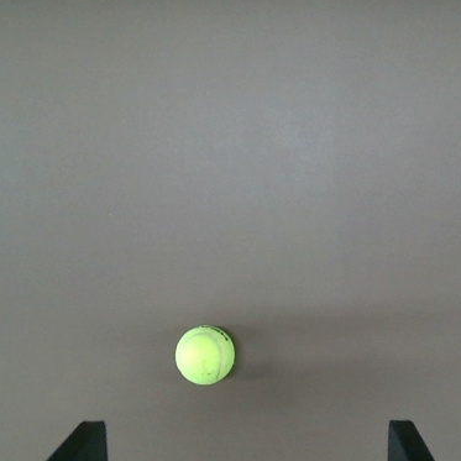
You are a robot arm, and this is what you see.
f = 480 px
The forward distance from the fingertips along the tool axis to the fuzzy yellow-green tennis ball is 346 mm.
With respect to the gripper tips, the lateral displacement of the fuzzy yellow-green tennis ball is 70 mm left.
